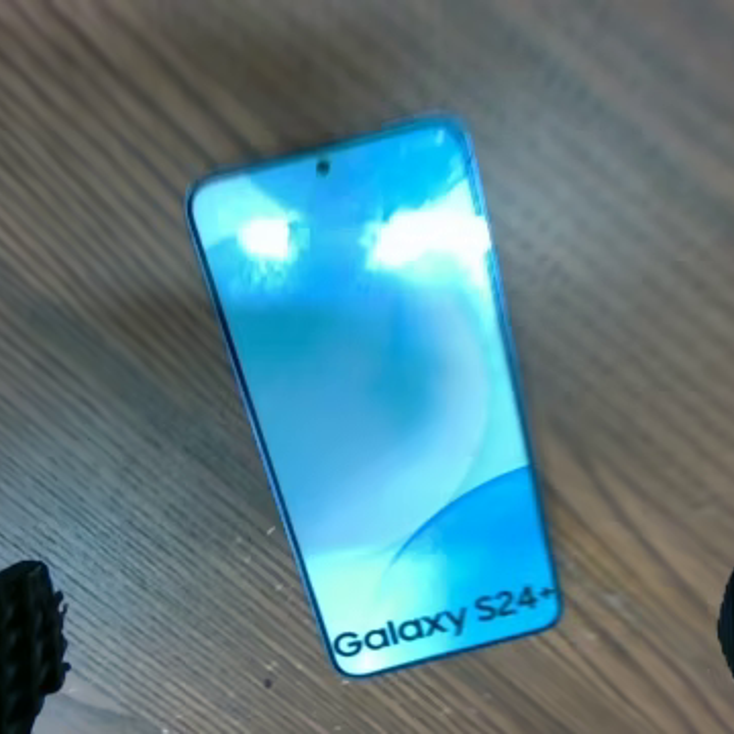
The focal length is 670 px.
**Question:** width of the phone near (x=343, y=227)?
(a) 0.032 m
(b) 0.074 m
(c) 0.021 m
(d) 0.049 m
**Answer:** (b)

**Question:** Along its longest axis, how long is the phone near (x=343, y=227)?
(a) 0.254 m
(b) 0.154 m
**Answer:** (b)

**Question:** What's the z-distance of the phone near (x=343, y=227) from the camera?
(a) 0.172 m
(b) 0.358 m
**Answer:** (a)

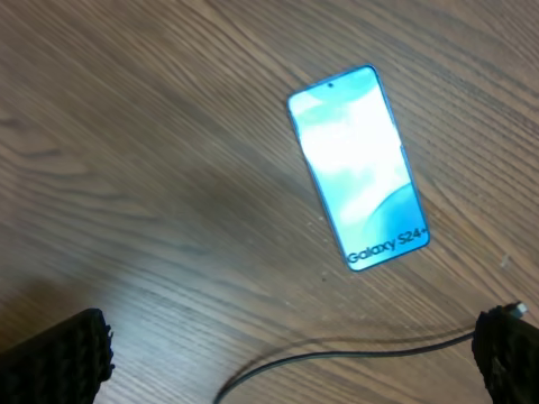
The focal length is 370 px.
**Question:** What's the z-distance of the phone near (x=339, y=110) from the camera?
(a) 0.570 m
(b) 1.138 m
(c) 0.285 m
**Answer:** (c)

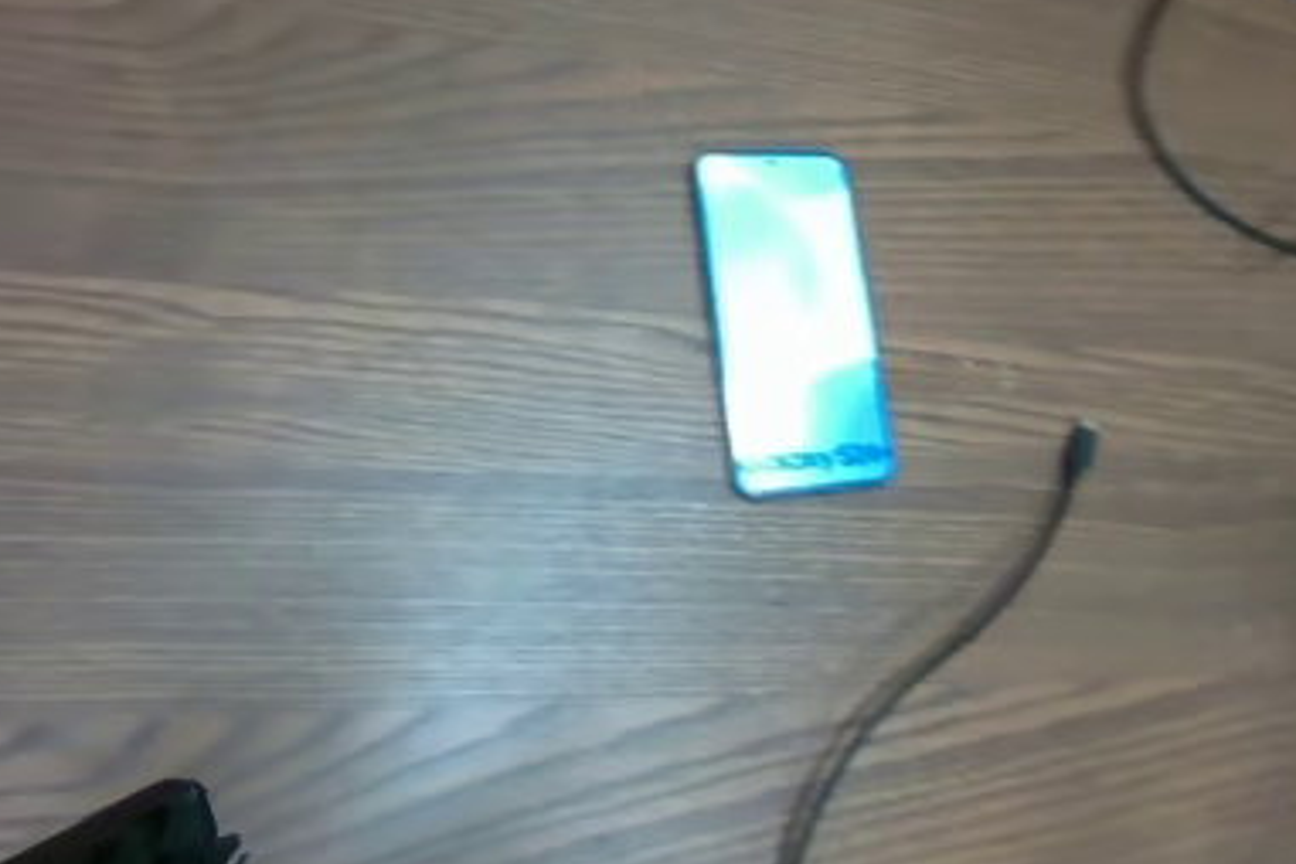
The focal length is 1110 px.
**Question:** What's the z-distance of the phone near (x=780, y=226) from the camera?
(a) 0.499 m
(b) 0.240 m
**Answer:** (a)

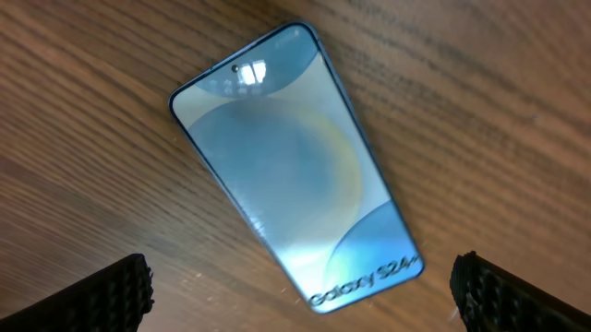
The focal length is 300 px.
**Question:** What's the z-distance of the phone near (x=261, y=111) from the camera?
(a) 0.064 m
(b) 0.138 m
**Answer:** (b)

